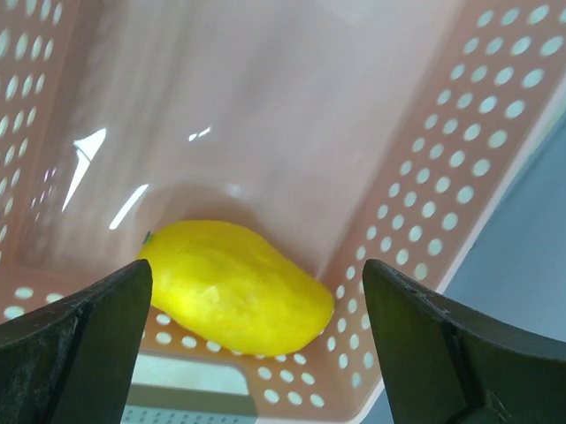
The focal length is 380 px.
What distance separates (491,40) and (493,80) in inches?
0.98

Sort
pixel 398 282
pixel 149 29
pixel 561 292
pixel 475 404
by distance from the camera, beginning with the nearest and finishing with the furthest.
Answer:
pixel 475 404, pixel 398 282, pixel 149 29, pixel 561 292

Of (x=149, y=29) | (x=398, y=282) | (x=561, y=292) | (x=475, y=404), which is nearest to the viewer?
(x=475, y=404)

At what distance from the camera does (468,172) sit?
0.194 meters

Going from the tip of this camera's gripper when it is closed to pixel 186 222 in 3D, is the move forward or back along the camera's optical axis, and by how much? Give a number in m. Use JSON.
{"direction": "forward", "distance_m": 0.057}

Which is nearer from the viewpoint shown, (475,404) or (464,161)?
(475,404)

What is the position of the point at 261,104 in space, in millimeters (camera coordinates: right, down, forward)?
(-12, -60, 215)

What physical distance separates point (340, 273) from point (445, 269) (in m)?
0.080

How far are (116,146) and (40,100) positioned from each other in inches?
1.66

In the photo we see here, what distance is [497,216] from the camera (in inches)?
12.22

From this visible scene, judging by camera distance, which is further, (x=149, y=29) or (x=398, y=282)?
(x=149, y=29)

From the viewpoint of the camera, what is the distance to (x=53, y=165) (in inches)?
7.63

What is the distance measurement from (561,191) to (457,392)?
30.7 cm

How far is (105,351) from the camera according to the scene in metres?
0.101

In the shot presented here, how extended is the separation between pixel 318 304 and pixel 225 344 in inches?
2.28

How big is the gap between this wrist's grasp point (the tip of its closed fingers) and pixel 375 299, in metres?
0.045

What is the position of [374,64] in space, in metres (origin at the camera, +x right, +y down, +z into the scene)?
(0.053, -0.086, 0.225)

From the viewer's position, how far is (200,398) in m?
0.186

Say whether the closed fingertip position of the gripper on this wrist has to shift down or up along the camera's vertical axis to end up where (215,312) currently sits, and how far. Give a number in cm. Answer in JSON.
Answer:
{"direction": "down", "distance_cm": 3.0}

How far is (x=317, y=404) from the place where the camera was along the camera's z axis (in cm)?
21.5

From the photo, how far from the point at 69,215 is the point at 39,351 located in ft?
0.504

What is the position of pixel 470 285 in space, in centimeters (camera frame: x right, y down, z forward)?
(16.0, 6.3, 33.0)

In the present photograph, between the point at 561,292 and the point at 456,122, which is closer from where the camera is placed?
the point at 456,122

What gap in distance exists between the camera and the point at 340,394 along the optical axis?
224 millimetres

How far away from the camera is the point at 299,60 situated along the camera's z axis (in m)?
0.212

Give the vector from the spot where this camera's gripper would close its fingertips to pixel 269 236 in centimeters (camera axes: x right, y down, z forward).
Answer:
(0.1, -0.6, 9.8)

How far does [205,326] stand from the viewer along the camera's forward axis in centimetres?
19.6
